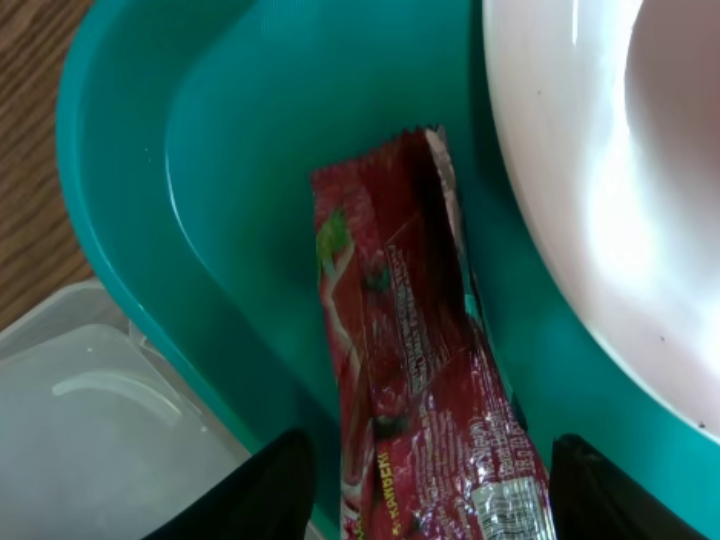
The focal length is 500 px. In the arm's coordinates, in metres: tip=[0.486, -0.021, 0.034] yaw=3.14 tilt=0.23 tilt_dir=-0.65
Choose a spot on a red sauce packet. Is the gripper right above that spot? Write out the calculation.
Red sauce packet: pixel (444, 490)
Going straight down, the gripper lands at: (433, 441)
Gap right in the picture ~ 0.003 m
Gap up in the picture ~ -0.010 m
Picture right, in the arm's axes = (cos(yaw), sin(yaw)) = (cos(3.14), sin(3.14)) = (-1.000, 0.002)
Picture up, in the arm's axes = (-sin(yaw), cos(yaw)) = (-0.002, -1.000)
Move = gap right * picture right + gap up * picture up = 0.003 * (-1.000, 0.002) + (-0.010) * (-0.002, -1.000) = (-0.003, 0.010) m
New position = tip + move = (0.486, -0.021) + (-0.003, 0.010) = (0.483, -0.011) m
Length of the move = sqrt((-0.003)**2 + 0.010**2) = 0.010 m
Lined up (within 0.02 m)? 0.010 < 0.02, so yes
